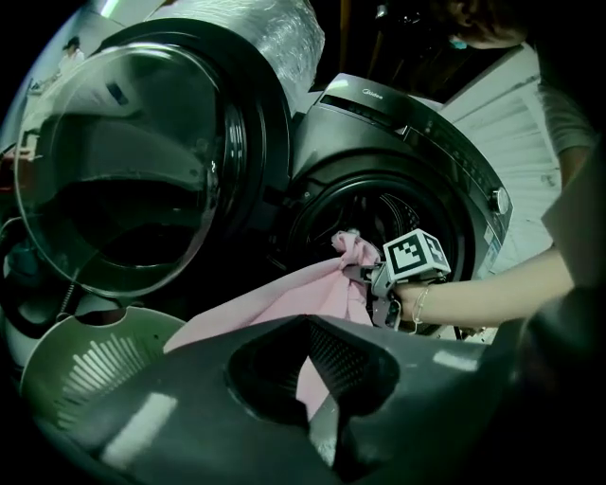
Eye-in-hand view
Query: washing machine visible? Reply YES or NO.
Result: YES
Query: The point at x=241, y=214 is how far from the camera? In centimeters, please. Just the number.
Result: 21.0
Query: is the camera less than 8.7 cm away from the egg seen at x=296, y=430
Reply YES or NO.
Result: Not found
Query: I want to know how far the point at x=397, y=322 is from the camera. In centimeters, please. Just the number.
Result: 19.5
